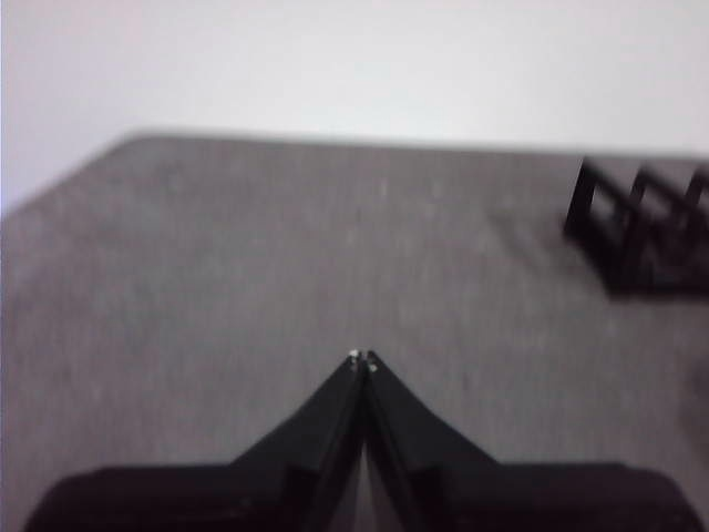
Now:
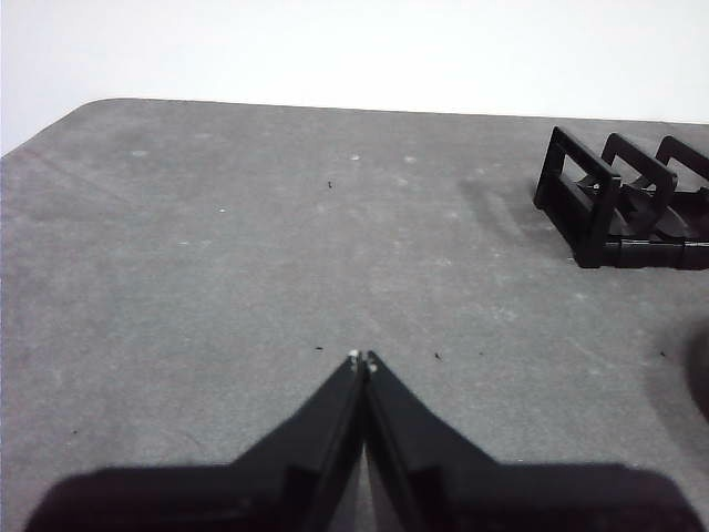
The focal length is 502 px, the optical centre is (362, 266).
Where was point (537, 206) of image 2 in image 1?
[566, 238]
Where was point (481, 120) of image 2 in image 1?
[508, 155]
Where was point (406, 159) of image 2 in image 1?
[433, 191]
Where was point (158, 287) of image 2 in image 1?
[191, 307]
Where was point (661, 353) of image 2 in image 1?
[695, 380]
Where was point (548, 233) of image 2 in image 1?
[578, 264]
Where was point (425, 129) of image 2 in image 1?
[453, 163]
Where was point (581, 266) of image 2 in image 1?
[611, 298]
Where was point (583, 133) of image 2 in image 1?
[611, 169]
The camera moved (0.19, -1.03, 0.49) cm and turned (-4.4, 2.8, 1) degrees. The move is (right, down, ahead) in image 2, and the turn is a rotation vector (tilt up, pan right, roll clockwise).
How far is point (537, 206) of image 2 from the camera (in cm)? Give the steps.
Match in image 1: (566, 238)
Lens distortion: small
Without the rotation = (566, 238) rotated by (4.4, -2.8, -1) degrees = (538, 197)
Disparity in y = 197 - 206 = -9 px, too small to triangulate
Depth by eye: about 50.2 cm
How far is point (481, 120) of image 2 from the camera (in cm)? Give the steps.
Match in image 1: (508, 155)
Lens distortion: small
Without the rotation = (508, 155) rotated by (4.4, -2.8, -1) degrees = (482, 113)
Disparity in y = 113 - 120 = -7 px, too small to triangulate
Depth by eye: about 73.0 cm
